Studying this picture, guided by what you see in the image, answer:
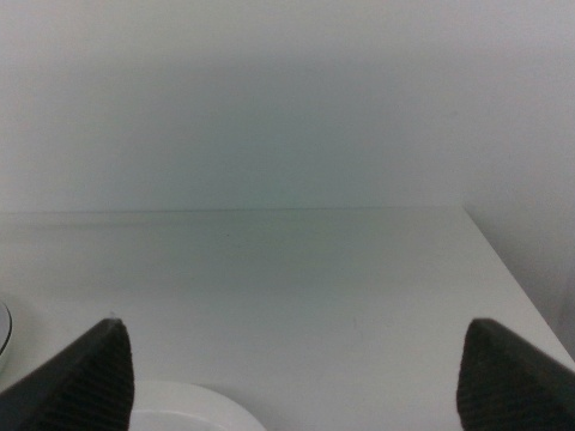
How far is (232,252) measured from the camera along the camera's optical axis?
56.8 cm

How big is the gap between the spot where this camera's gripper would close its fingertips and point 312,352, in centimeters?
31.7

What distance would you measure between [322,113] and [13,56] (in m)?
0.346

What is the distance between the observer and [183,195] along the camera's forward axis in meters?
0.660

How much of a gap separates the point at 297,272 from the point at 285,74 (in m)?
0.221

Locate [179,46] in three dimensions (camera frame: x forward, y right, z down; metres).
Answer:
(0.583, -0.117, -0.183)

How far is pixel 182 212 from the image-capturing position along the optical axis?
0.653 metres

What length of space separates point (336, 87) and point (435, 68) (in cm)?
10.9

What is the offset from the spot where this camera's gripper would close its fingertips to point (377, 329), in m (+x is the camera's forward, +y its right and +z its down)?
(0.335, 0.073, 0.064)

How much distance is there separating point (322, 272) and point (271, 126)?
190 millimetres

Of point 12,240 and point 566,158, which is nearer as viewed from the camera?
point 12,240

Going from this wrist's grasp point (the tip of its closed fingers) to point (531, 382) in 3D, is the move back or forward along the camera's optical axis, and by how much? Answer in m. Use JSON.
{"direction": "back", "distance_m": 0.028}

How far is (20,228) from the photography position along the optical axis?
2.003 ft

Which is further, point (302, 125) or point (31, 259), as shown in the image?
point (302, 125)

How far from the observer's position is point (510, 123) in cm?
62.6

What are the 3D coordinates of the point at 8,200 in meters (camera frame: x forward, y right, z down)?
(0.659, -0.343, -0.018)

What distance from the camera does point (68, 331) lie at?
0.442m

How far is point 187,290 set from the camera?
50.3cm

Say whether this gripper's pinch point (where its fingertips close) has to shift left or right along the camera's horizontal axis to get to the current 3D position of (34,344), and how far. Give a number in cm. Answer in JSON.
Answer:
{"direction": "left", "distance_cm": 20.3}

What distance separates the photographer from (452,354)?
1.396ft

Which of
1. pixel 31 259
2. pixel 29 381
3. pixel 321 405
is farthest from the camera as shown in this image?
pixel 31 259

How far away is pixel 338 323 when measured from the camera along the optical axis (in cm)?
45.9

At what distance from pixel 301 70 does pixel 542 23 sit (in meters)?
0.256

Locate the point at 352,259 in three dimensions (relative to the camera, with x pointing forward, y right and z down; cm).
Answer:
(55.9, 6.7, 4.5)

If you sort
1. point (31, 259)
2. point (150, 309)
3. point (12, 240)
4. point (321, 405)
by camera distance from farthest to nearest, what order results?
point (12, 240), point (31, 259), point (150, 309), point (321, 405)

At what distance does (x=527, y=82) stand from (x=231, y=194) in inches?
14.02
